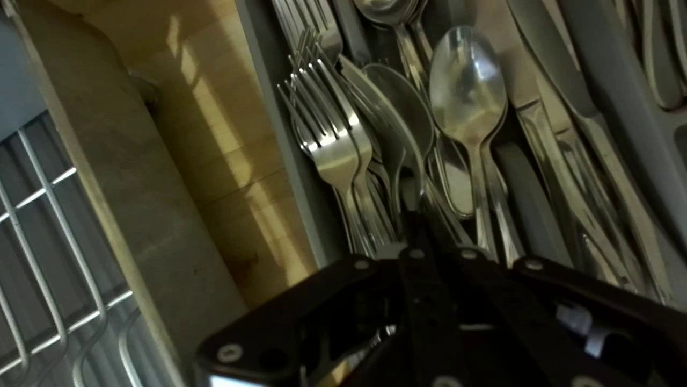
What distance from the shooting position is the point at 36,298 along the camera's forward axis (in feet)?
0.865

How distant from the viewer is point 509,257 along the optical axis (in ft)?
0.750

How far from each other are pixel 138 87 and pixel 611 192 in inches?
11.40

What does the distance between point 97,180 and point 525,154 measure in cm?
21.7

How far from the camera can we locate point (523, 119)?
224mm

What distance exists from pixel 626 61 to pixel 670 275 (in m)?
0.110

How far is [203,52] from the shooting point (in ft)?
0.949

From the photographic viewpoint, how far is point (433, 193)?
237mm

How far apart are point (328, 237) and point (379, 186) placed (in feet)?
0.141

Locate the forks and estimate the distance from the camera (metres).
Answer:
(338, 158), 0.224 metres

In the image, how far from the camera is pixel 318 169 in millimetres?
226

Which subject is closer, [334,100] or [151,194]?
[151,194]

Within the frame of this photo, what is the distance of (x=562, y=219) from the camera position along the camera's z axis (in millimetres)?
212

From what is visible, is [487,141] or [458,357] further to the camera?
[487,141]

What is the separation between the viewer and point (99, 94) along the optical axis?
195 millimetres

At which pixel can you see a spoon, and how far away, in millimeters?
[467,88], 213 millimeters

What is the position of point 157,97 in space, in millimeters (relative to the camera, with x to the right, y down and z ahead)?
(-137, -71, 287)

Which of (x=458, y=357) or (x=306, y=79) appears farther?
(x=306, y=79)

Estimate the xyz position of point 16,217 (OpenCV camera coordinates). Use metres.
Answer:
(-0.214, 0.014, 0.257)
